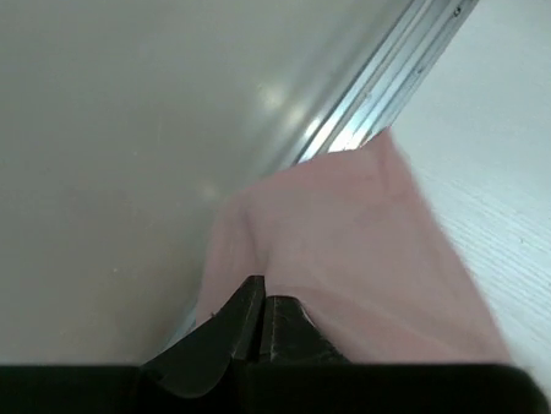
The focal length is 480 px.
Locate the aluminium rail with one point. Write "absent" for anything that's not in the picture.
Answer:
<391, 69>
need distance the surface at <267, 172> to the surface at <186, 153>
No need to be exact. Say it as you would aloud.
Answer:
One hundred forty-four millimetres.
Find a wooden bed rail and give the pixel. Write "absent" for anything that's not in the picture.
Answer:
absent
